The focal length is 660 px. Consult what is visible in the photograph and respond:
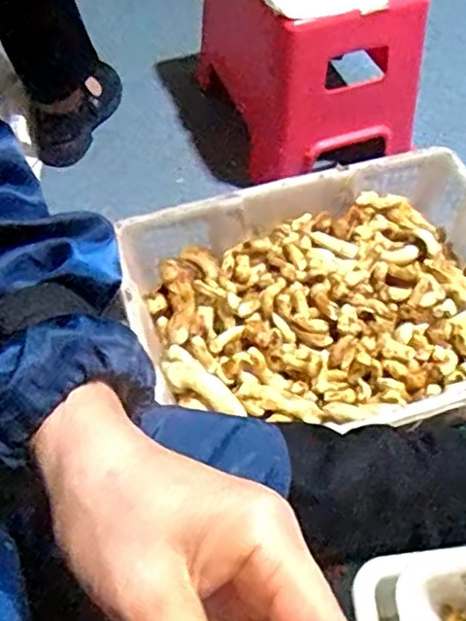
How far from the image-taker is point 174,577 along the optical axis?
21.2 centimetres

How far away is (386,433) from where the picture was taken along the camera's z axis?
571 mm

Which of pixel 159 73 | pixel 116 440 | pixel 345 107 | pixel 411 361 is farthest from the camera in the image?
pixel 159 73

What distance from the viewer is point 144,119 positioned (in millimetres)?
1147

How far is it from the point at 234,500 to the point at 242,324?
627 mm

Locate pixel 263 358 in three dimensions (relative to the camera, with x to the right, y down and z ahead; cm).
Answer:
(3.8, 5.8, 81.4)

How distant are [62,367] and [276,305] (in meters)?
0.61

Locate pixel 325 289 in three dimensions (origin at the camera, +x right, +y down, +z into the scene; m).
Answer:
(0.119, -0.027, 0.842)

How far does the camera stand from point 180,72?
3.814 feet

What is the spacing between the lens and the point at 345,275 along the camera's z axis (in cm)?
85.0

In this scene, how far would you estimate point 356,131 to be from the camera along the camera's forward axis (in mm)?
987

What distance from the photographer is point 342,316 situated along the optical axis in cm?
82.7

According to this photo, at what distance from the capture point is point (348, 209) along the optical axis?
2.933ft

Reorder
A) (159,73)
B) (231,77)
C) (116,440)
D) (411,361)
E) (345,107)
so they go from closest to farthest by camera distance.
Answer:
(116,440), (411,361), (345,107), (231,77), (159,73)

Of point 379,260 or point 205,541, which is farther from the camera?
point 379,260

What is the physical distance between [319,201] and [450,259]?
0.20 metres

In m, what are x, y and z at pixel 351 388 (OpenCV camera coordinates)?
(0.145, 0.095, 0.805)

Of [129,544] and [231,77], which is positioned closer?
[129,544]

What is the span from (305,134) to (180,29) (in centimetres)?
44.3

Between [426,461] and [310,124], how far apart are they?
588 millimetres

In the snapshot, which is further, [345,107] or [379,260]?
[345,107]

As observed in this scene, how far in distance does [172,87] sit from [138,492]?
1.04 meters

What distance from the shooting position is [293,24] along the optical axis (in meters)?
0.85
